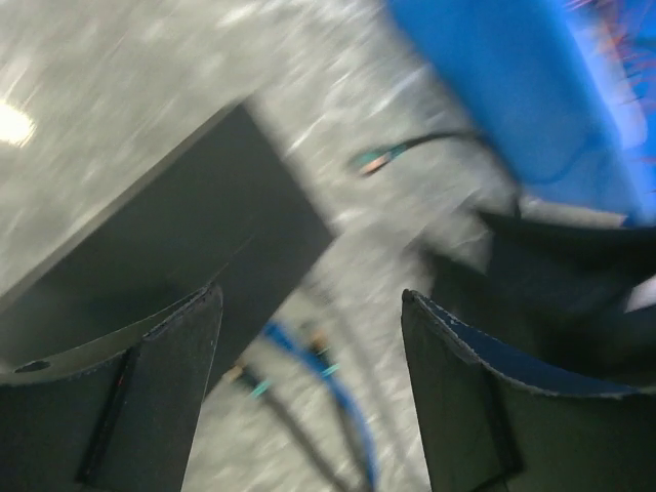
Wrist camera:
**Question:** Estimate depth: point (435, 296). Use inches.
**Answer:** approximately 14.3 in

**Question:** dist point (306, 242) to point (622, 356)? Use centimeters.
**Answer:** approximately 15.9 cm

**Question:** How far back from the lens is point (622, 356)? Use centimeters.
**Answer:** approximately 14.1 cm

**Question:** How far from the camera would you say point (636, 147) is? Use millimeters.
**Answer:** approximately 306 mm

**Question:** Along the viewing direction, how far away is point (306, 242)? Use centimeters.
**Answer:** approximately 24.1 cm

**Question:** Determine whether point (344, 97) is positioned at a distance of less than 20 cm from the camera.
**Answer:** no

